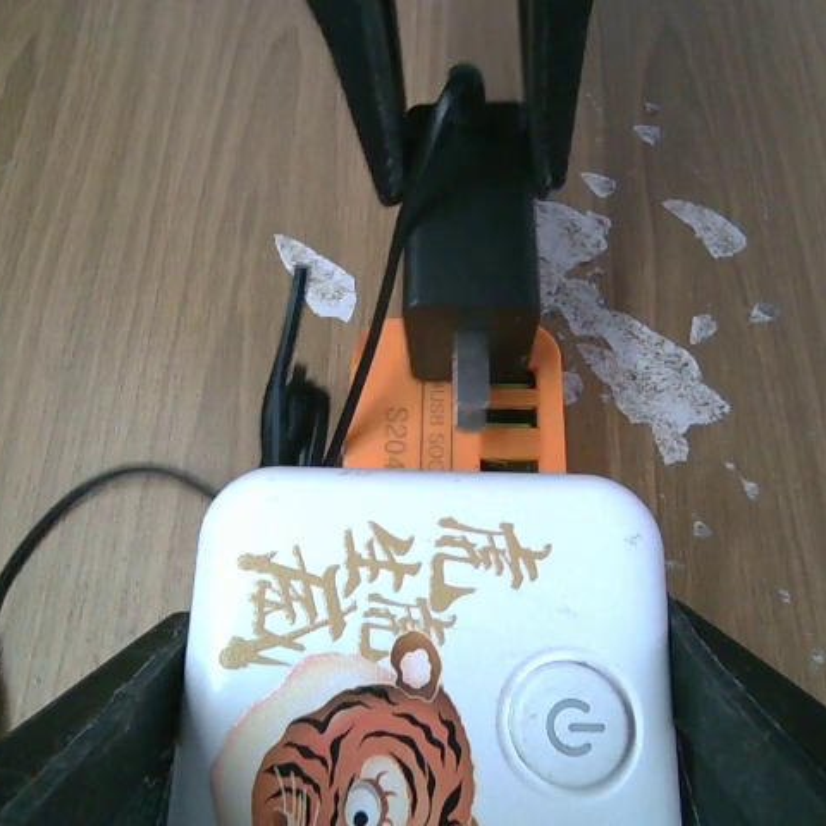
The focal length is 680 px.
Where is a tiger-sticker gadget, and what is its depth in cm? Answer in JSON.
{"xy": [372, 752], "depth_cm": 7.2}
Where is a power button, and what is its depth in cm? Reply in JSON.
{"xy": [572, 727], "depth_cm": 7.2}
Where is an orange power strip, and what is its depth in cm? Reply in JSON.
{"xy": [403, 425], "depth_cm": 15.0}
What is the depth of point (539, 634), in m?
0.075
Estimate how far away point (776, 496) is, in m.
0.175
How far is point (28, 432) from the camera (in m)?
0.184
